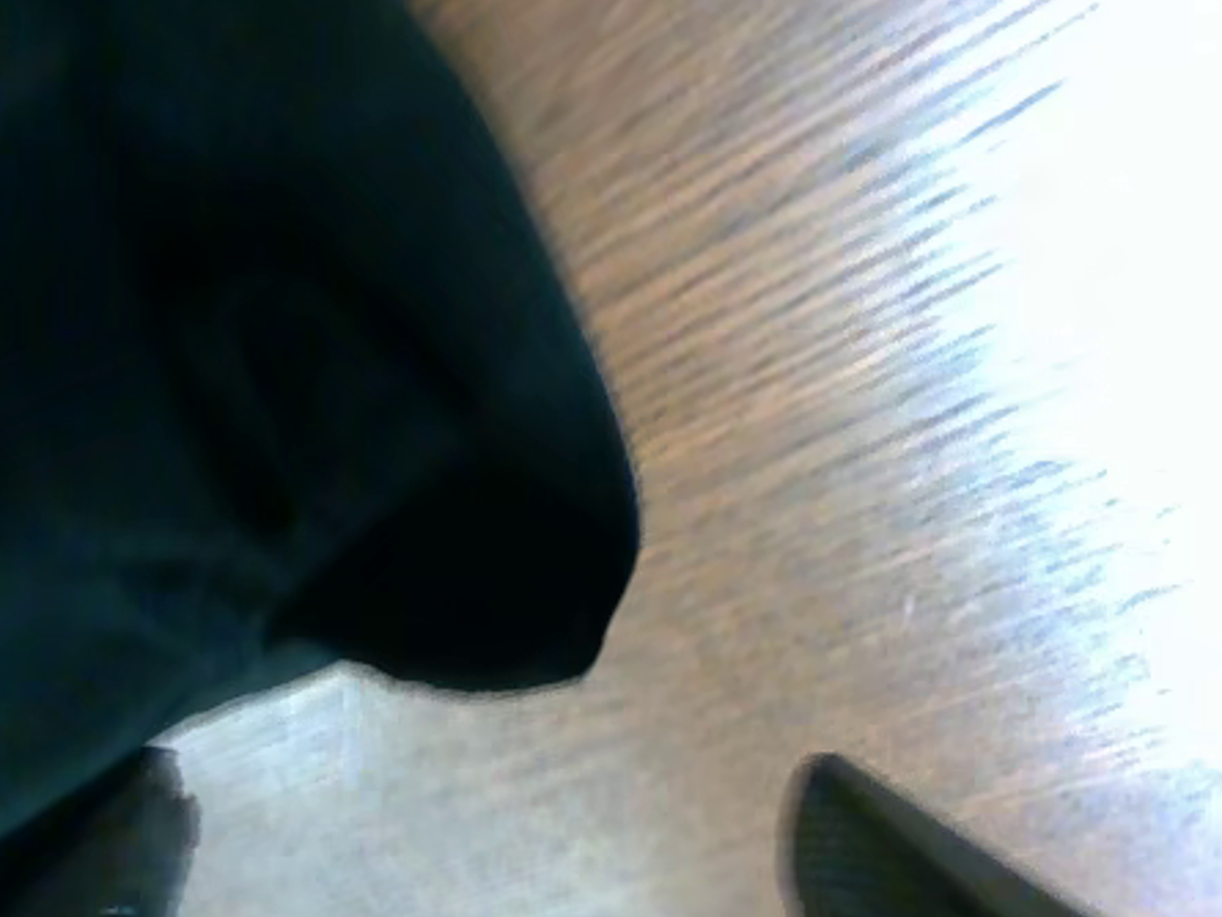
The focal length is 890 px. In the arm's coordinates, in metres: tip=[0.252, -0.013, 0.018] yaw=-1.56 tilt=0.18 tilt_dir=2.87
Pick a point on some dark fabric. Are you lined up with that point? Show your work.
Dark fabric: pixel (116, 426)
Spot straight below the gripper: (495, 600)
Error right in the picture ≈ -0.041 m
Error up in the picture ≈ 0.032 m
Picture right, in the arm's axes = (cos(yaw), sin(yaw)) = (cos(-1.56), sin(-1.56)) = (0.011, -1.000)
Picture up, in the arm's axes = (-sin(yaw), cos(yaw)) = (1.000, 0.011)
Move = error right × picture right + error up × picture up = -0.041 × (0.011, -1.000) + 0.032 × (1.000, 0.011) = (0.032, 0.041) m
Goal = tip + move = (0.252, -0.013) + (0.032, 0.041) = (0.284, 0.028) m
Distance to move = √(0.032² + 0.041²) = 0.052 m
Lined up (within 0.02 m)? 0.052 ≥ 0.02, so no
